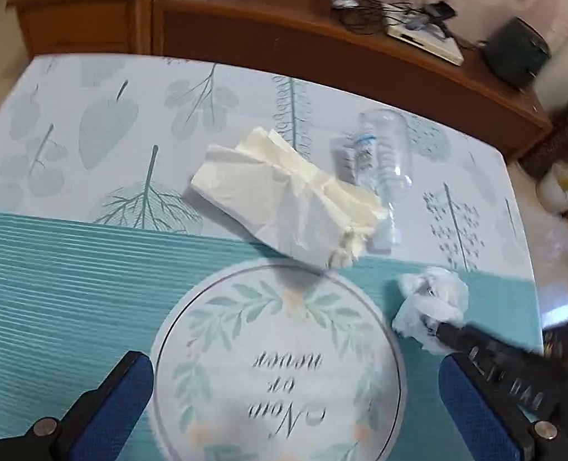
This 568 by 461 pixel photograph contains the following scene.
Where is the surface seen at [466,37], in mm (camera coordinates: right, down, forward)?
(855, -946, 1283)

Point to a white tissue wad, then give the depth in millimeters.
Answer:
(433,304), 247 millimeters

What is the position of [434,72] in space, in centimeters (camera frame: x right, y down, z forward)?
(55.1, -59.9, 109.3)

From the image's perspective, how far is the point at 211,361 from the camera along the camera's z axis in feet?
0.739

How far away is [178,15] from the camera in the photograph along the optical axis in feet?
3.047

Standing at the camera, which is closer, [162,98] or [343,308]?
[343,308]

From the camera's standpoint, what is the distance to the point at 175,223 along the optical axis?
26.2 centimetres

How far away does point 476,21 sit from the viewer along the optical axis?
1.189 meters

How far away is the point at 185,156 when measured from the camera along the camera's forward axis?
29.1cm

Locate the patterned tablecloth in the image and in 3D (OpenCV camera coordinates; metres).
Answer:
(32, 283), at (-0.196, 0.036, 0.212)

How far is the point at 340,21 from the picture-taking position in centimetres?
102.3

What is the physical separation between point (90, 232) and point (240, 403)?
17.4cm

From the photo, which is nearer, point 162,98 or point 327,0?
point 162,98

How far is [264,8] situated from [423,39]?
0.582m

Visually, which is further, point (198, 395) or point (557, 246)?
point (557, 246)

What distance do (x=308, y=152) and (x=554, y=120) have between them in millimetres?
1760

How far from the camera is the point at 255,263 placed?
0.869 feet

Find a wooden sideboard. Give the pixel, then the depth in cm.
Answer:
(270, 27), 98.4 cm

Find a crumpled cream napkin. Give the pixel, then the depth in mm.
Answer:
(287, 199), 241 mm

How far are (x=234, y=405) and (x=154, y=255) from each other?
0.126m

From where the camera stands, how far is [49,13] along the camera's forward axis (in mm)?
712

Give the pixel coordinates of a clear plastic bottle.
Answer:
(371, 159)
